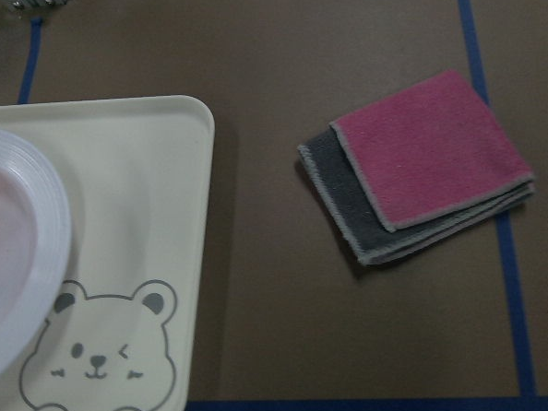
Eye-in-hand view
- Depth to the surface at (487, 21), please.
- It's roughly 35.4cm from the lens.
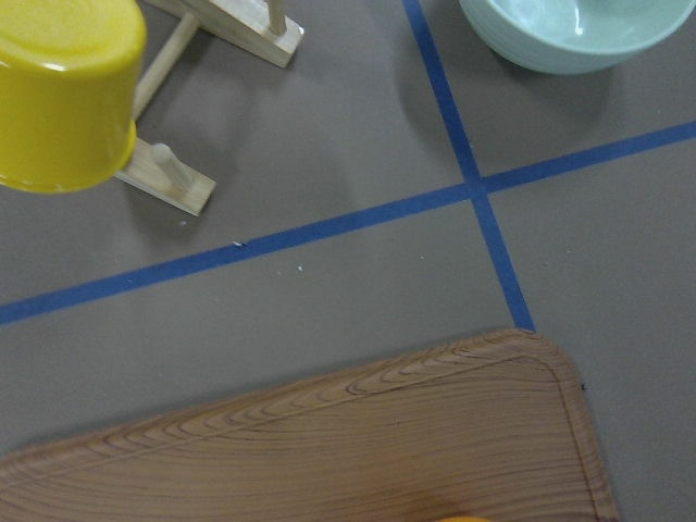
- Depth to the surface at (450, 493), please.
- It's roughly 23.6cm from the lens.
